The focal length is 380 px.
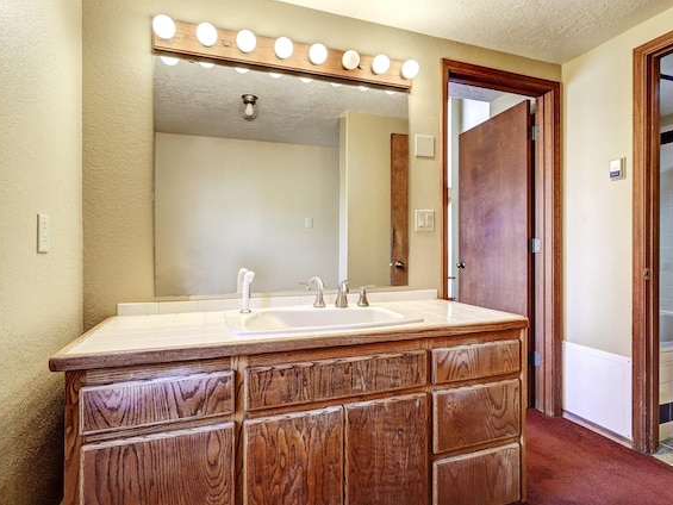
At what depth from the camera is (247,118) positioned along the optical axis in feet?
5.68

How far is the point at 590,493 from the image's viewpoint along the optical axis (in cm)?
168

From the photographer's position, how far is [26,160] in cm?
107

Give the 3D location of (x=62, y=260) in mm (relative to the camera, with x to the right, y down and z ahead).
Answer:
(-969, 27, 1317)

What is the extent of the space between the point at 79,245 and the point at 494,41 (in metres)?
2.33

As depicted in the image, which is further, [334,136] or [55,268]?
[334,136]

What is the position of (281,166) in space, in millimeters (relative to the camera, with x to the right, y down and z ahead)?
(-260, -409, 1775)

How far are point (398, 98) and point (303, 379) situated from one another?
152 centimetres

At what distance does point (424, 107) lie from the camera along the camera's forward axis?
2.04 m

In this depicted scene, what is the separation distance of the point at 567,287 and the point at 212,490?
2.32 m

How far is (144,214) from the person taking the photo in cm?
160

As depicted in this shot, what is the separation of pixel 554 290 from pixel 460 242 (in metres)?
0.88

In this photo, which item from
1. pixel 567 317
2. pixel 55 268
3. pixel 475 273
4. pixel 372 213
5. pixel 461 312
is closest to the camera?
pixel 55 268

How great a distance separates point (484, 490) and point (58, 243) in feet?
5.88

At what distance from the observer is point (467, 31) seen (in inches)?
79.4

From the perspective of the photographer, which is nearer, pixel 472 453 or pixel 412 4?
pixel 472 453

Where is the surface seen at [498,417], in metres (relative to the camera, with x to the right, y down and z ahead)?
(0.63, 0.64, 1.46)

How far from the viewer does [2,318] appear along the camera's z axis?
96cm

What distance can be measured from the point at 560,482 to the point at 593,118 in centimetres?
198

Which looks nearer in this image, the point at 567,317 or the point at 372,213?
the point at 372,213

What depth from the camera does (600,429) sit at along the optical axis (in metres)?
2.21

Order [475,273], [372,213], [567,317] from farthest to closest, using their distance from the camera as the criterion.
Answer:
1. [475,273]
2. [567,317]
3. [372,213]

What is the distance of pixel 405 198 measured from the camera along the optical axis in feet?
6.58
